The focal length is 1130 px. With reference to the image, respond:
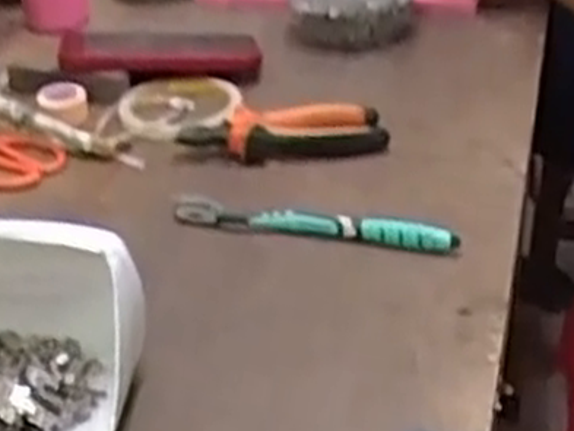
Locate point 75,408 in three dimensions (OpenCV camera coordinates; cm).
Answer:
(-10.9, 9.9, 57.2)

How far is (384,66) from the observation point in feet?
3.20

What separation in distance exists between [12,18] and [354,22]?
0.33m

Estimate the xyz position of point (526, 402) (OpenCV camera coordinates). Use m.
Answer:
(0.343, 0.269, 1.645)

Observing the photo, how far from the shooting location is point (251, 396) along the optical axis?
60.8 centimetres

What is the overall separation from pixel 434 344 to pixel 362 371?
0.05 metres

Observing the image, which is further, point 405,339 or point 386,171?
point 386,171

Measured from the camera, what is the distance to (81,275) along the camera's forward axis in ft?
2.02

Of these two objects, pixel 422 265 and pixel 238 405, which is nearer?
pixel 238 405

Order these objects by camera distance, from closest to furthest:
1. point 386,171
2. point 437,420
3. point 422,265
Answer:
point 437,420 → point 422,265 → point 386,171

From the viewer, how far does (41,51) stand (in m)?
1.06

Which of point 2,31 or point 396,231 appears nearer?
point 396,231

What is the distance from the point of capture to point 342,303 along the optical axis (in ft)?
2.21

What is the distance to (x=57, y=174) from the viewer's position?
0.82 metres

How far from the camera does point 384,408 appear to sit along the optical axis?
1.971 feet

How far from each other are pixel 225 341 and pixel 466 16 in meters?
0.52

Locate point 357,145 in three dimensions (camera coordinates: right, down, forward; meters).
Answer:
(0.050, -0.050, 0.825)

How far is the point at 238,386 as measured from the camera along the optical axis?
0.61m

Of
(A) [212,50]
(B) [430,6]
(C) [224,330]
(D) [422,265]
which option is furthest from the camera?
(B) [430,6]

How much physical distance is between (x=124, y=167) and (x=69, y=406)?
30.1 centimetres

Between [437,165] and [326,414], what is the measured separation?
0.28 meters

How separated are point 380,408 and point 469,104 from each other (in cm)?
37.6

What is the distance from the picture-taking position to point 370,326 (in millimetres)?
660
